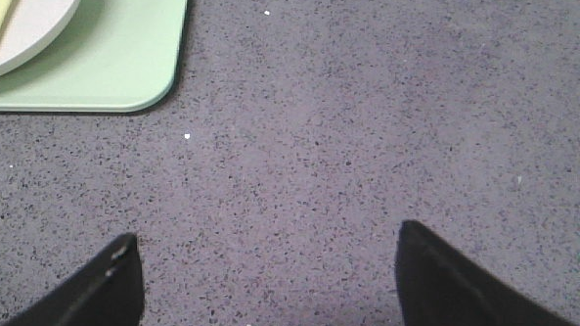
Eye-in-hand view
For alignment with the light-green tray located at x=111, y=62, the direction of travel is left.
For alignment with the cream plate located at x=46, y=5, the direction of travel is left.
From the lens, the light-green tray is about 39.1 cm away.
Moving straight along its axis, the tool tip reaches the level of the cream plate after 34.6 cm.
